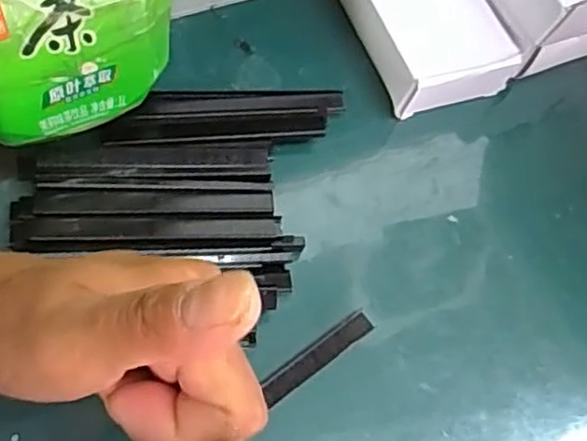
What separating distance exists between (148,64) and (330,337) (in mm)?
146

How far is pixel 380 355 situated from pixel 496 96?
168 millimetres

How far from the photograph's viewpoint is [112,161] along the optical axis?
0.320 metres

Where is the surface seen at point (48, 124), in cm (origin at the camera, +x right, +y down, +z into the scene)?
(-10.5, -4.1, 27.8)

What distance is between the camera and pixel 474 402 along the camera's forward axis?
12.61 inches

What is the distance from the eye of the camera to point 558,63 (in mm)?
412

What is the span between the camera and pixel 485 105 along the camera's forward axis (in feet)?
1.295

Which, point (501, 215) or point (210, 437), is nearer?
point (210, 437)

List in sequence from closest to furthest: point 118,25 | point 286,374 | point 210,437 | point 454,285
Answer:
1. point 210,437
2. point 118,25
3. point 286,374
4. point 454,285

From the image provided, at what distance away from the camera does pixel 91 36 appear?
25.4 cm

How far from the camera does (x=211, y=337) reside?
0.503 feet

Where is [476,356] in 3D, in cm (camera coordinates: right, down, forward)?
(8.1, 6.2, 32.9)

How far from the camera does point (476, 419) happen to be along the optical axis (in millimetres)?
317

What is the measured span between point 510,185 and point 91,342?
0.270 metres

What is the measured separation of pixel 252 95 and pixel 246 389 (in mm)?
210

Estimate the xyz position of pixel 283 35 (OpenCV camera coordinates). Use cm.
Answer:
(-0.7, -10.6, 38.9)

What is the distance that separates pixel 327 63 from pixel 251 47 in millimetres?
43

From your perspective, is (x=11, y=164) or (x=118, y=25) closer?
(x=118, y=25)

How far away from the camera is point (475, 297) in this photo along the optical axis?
0.340 m

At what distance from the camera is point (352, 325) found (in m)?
0.321

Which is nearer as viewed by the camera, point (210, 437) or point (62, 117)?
point (210, 437)

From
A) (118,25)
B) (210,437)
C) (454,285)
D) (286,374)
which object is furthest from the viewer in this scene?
(454,285)

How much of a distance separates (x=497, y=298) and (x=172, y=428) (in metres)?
0.205
